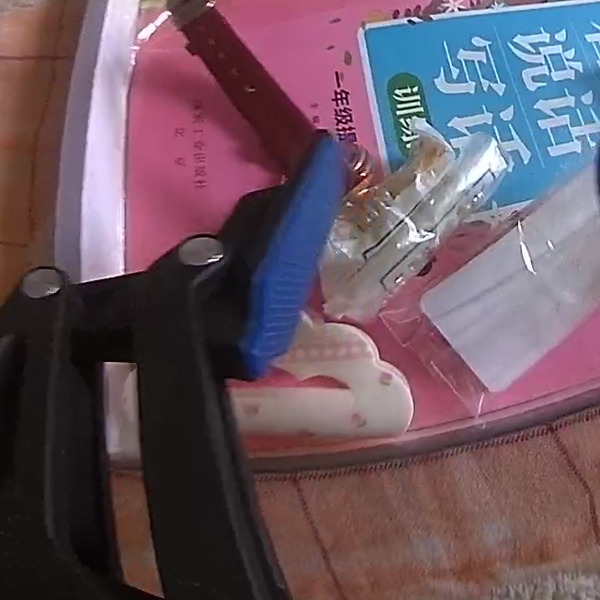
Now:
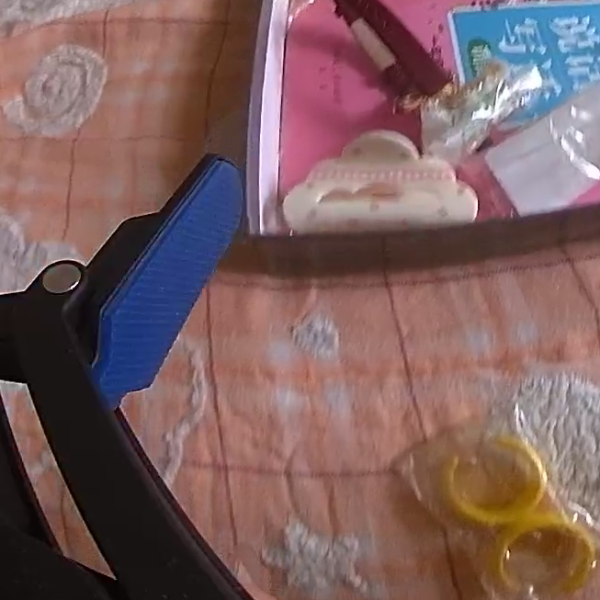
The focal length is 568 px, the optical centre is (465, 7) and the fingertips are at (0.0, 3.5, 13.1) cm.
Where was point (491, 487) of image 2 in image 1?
out of view
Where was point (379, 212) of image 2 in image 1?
[264, 419]
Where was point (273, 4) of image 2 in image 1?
[103, 29]
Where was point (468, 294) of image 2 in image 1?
[409, 488]
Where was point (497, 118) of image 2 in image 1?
[436, 238]
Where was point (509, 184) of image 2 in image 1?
[460, 341]
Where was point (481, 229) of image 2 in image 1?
[424, 444]
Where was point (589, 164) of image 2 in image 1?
[577, 294]
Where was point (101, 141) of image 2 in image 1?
out of view
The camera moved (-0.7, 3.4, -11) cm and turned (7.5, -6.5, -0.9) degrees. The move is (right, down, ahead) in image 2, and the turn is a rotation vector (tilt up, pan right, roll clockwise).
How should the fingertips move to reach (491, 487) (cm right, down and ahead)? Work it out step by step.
In image 1: out of view, so can't triangulate
Depth ≈ 14.8 cm
Right of the camera ≈ 0.9 cm
Down from the camera ≈ 17.2 cm
From the fingertips = (right, down, depth) - fingertips = (0.9, 17.2, 14.8) - (0.0, 3.5, 13.1) = (0.9, 13.7, 1.7) cm
Is that point where the fingertips would close? no
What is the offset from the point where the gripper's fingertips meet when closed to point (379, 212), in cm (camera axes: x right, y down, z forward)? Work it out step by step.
In image 1: (264, 419)
Lens distortion: too large to triangulate
Depth ≈ 20.6 cm
Right of the camera ≈ -3.3 cm
Down from the camera ≈ 7.9 cm
From the fingertips = (right, down, depth) - fingertips = (-3.3, 7.9, 20.6) - (0.0, 3.5, 13.1) = (-3.3, 4.4, 7.5) cm
Is that point where the fingertips would close? no
